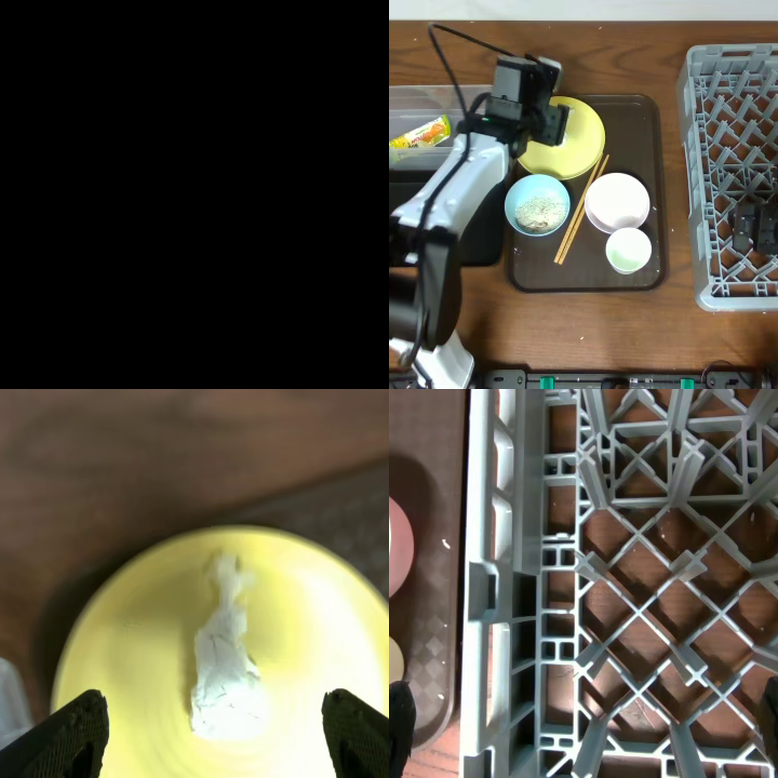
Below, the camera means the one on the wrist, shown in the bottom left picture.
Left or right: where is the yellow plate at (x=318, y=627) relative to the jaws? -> right
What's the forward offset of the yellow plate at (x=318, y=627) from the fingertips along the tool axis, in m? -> 0.10 m
